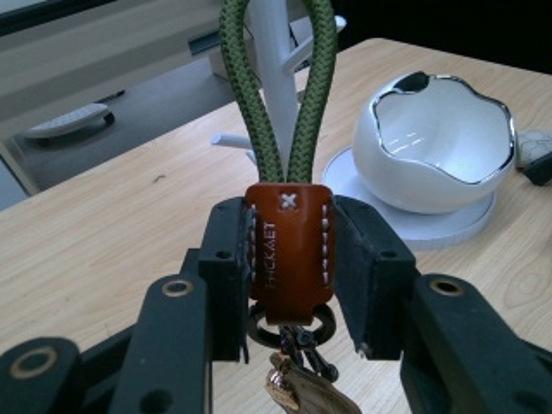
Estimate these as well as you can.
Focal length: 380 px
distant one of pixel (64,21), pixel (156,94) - Pixel (156,94)
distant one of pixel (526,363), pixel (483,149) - Pixel (483,149)
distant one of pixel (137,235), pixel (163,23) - Pixel (163,23)
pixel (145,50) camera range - 1.54 m
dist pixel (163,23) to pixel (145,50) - 0.14 m
